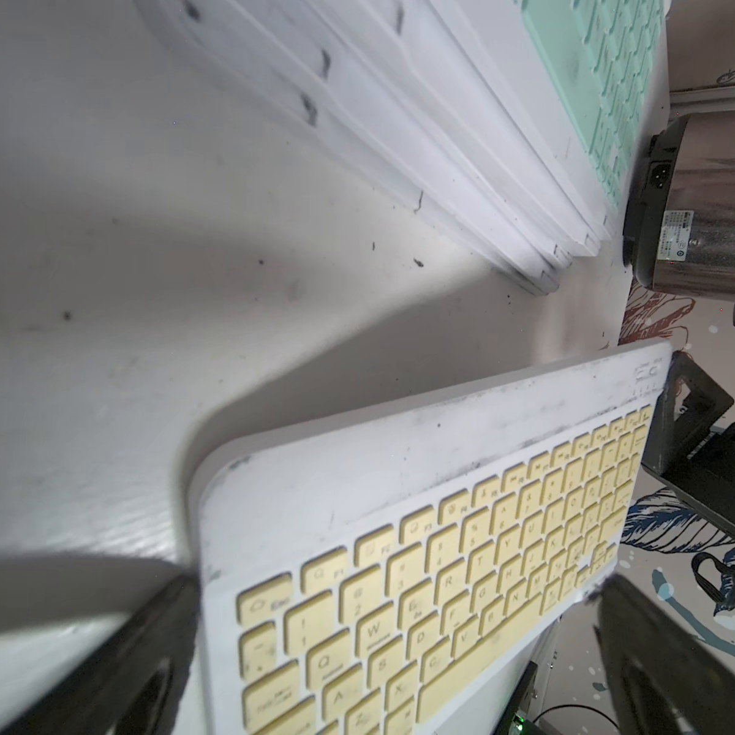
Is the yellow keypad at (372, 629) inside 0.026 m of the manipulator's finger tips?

no

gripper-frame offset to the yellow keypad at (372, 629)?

left 0.008 m / down 0.038 m / forward 0.015 m

